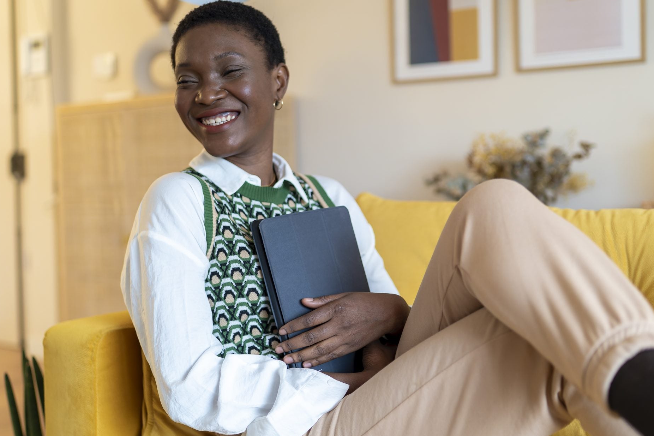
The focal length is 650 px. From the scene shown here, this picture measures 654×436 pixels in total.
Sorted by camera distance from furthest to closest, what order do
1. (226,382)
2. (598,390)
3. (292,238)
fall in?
(292,238), (226,382), (598,390)

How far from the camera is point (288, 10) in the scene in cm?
282

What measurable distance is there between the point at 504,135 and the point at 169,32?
168cm

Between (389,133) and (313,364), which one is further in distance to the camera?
(389,133)

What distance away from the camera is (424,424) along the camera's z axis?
0.93 m

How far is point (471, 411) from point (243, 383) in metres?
0.35

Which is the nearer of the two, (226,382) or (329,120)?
(226,382)

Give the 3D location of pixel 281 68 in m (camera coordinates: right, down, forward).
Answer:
(-0.10, -0.33, 1.42)

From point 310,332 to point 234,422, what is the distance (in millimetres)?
208

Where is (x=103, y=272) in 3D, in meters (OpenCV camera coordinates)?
(-1.03, 0.25, 3.06)

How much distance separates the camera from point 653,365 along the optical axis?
0.69m

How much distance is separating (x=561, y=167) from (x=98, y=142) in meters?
2.06

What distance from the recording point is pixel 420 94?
252 centimetres

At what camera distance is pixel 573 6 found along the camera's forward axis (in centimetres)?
217

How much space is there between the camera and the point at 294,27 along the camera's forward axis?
2.81 meters

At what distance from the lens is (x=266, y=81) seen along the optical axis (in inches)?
53.1

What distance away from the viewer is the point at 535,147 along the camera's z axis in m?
2.20

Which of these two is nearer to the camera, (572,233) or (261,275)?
(572,233)

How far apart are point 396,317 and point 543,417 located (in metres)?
0.39

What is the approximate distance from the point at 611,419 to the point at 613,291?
7.9 inches

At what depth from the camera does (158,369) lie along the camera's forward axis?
3.44 feet

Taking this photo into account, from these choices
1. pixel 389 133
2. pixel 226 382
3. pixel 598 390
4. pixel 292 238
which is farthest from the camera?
pixel 389 133

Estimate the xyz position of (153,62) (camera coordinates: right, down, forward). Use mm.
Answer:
(-862, -772, 3234)
